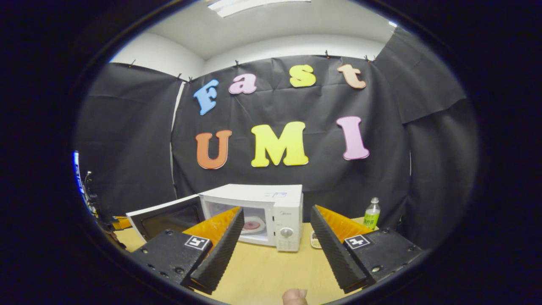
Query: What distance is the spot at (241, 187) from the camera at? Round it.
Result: 69 centimetres
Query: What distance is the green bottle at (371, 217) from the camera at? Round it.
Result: 41 centimetres
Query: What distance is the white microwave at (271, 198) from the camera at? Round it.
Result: 47 centimetres
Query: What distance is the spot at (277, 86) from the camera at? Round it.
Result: 85 centimetres
